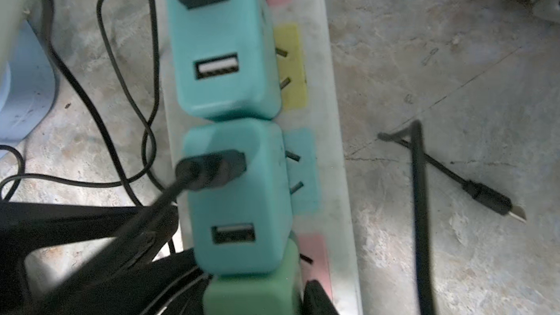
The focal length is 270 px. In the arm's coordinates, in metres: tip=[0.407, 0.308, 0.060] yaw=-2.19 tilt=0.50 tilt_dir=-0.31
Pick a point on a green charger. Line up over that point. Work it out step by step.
Green charger: pixel (253, 303)
Where the gripper would land: (255, 296)
Offset right in the image: about 0.003 m
Offset up in the image: about 0.010 m (measured in the arm's xy plane; from this camera angle, the point appears below the landing spot)
Image right, in the arm's axes = (cos(yaw), sin(yaw)) = (cos(-2.19), sin(-2.19)) = (-0.580, -0.814)
Image up, in the arm's axes = (-sin(yaw), cos(yaw)) = (0.814, -0.580)
Move = offset right * image right + offset up * image up = 0.003 * (-0.580, -0.814) + 0.010 * (0.814, -0.580) = (0.006, -0.008) m
New position = tip + move = (0.407, 0.308) + (0.006, -0.008) = (0.413, 0.300) m
Length of the move = sqrt(0.006^2 + (-0.008)^2) = 0.010 m
Lined up to begin with (within 0.02 m)? 0.010 < 0.02, so yes
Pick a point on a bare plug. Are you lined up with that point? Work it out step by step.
Bare plug: pixel (484, 197)
Where the gripper would land: (255, 296)
Offset right in the image: about 0.103 m
Offset up in the image: about 0.027 m
Image right, in the arm's axes = (cos(yaw), sin(yaw)) = (cos(-2.19), sin(-2.19)) = (-0.580, -0.814)
Image up, in the arm's axes = (-sin(yaw), cos(yaw)) = (0.814, -0.580)
Move = offset right * image right + offset up * image up = 0.103 * (-0.580, -0.814) + 0.027 * (0.814, -0.580) = (-0.038, -0.100) m
New position = tip + move = (0.407, 0.308) + (-0.038, -0.100) = (0.369, 0.208) m
Length of the move = sqrt((-0.038)^2 + (-0.100)^2) = 0.107 m
Lined up (within 0.02 m)? 0.107 >= 0.02, so no
